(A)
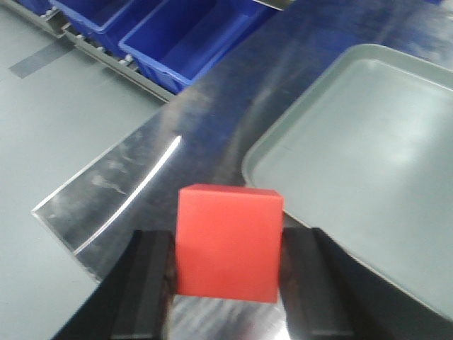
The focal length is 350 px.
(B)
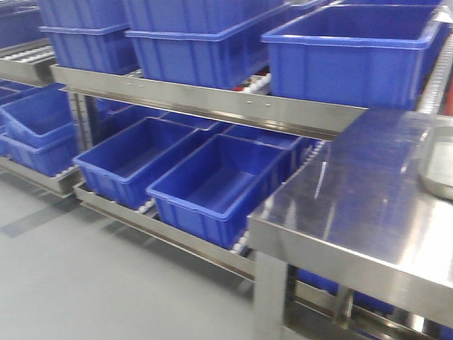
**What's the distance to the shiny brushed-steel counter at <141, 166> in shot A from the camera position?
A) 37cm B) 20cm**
A)

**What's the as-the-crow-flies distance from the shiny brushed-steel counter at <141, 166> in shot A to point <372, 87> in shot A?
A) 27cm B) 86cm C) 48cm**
A)

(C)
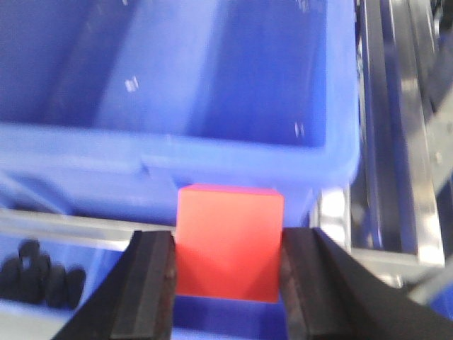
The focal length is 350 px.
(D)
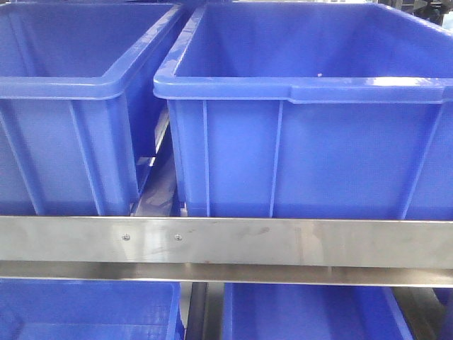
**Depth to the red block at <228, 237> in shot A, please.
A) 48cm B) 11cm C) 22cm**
B)

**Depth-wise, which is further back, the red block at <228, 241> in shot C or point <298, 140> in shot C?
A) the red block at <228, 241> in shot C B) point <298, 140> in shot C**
B)

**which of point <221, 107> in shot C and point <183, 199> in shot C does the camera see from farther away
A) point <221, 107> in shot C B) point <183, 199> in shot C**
A)

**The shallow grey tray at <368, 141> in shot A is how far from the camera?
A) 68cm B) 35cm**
B)

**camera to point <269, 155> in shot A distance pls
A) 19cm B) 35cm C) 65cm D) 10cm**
B)

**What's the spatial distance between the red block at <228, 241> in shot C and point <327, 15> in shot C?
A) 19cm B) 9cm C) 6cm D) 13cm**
A)

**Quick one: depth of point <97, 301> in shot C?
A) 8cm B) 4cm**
A)

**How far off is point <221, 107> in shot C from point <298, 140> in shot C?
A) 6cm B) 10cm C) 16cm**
B)

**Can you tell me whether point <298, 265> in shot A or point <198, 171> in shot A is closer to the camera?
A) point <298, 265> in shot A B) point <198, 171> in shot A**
A)

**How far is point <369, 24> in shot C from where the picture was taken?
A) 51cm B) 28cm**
A)

